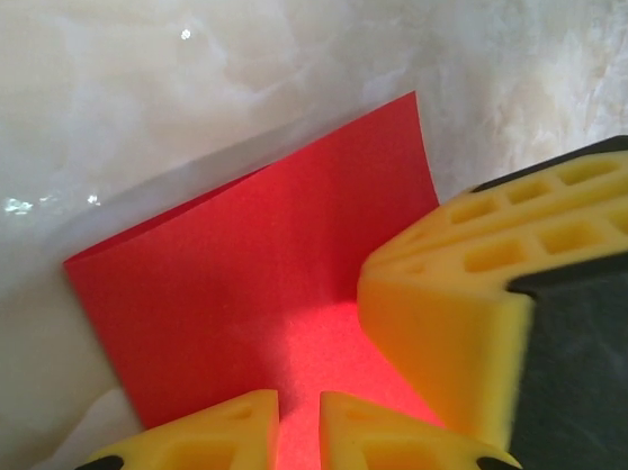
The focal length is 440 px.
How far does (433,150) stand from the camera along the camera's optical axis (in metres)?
0.14

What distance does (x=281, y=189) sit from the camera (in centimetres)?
9.5

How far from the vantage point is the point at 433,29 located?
13.5cm

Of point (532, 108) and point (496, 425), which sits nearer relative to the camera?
point (496, 425)

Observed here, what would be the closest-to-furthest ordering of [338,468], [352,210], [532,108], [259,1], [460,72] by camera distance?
[338,468]
[259,1]
[352,210]
[460,72]
[532,108]

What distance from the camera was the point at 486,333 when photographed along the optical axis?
0.07m

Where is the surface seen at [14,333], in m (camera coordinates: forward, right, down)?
(0.062, -0.044, 0.014)

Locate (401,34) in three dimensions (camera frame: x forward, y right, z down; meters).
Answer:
(0.123, 0.024, -0.055)

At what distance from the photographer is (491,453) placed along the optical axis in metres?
0.07

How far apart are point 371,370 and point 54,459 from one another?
0.252 ft

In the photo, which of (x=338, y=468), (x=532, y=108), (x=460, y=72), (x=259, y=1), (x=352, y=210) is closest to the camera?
(x=338, y=468)

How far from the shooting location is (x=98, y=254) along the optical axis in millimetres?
68

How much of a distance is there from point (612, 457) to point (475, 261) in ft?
0.12

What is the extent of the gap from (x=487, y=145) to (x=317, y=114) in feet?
0.28

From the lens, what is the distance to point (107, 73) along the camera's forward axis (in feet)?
0.23

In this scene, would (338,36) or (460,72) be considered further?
(460,72)

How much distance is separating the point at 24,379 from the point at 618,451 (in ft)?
0.29

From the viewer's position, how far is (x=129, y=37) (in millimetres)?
72

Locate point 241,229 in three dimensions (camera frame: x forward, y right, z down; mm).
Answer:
(88, -14, -1)

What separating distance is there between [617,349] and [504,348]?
14mm

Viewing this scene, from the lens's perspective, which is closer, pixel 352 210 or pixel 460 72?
pixel 352 210

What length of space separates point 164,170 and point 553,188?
74mm

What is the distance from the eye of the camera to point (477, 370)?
0.228 feet
